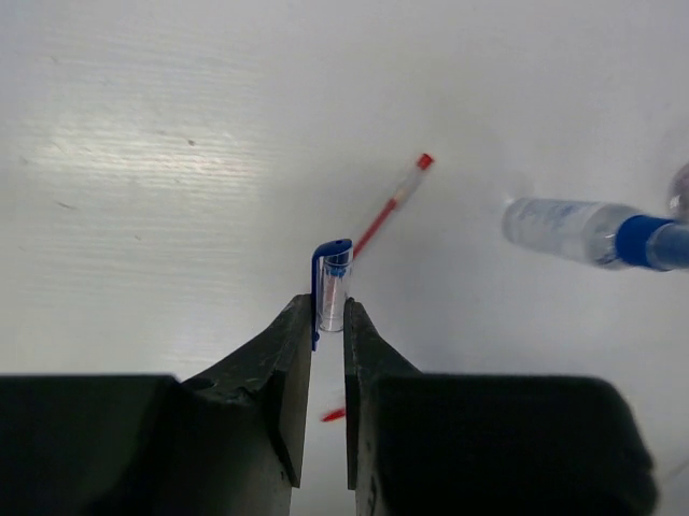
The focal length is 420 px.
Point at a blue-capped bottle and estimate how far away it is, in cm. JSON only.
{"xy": [606, 235], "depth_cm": 18.6}
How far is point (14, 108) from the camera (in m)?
0.220
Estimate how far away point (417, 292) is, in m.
0.269
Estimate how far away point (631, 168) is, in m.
0.276
